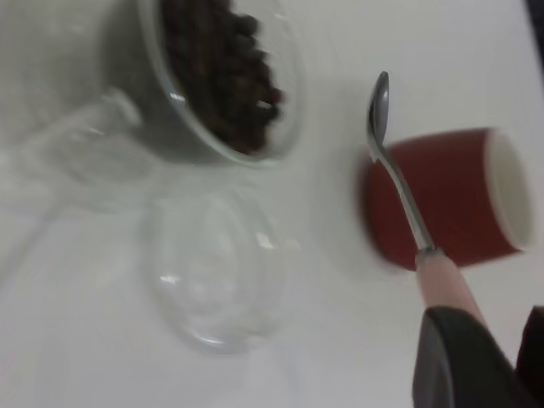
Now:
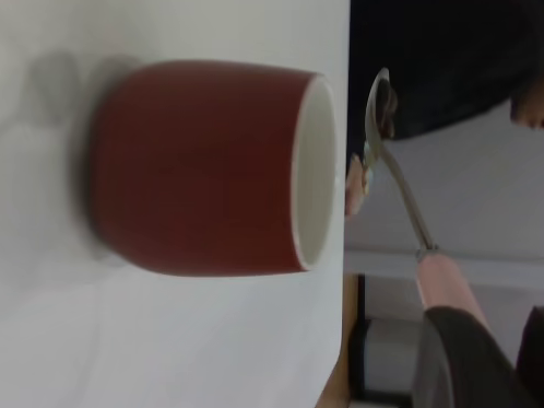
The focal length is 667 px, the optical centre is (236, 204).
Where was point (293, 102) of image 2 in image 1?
[486, 147]
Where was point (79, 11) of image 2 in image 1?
[348, 126]
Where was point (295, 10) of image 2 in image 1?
[496, 99]
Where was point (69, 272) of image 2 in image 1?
[365, 275]
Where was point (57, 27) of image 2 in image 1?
[339, 136]
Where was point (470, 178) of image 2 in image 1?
out of view
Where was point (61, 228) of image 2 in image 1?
[357, 248]
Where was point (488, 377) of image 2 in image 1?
on the gripper
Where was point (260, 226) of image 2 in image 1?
[479, 224]
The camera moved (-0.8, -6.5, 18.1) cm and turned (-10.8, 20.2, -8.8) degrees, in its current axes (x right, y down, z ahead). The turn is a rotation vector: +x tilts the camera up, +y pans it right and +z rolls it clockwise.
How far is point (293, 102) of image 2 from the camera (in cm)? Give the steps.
In image 1: (486, 147)
Lens distortion: small
Corrected for the turn = (486, 147) rotated by (10.8, -20.2, 8.8) degrees = (259, 45)
Disparity in y = 45 − 102 = -57 px
Pixels from centre = 45 − 204 = -159 px
Depth = (focal length × move down − pixels from centre × move ahead) / disparity = (667 × (-6.5) − (-159) × 18.1) / (-57) = (-4335.5 − (-2877.9)) / (-57) = -1457.6 / (-57) = 25.6 cm
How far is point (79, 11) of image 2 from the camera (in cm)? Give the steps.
In image 1: (348, 126)
Lens distortion: small
Corrected for the turn = (348, 126) rotated by (10.8, -20.2, 8.8) degrees = (132, -6)
Disparity in x = 132 − 79 = 53 px
Pixels from centre = 132 − 236 = -104 px
Depth = (focal length × move right − pixels from centre × move ahead) / disparity = (667 × (-0.8) − (-104) × 18.1) / 53 = (-533.6 − (-1882.4)) / 53 = 1348.8 / 53 = 25.4 cm
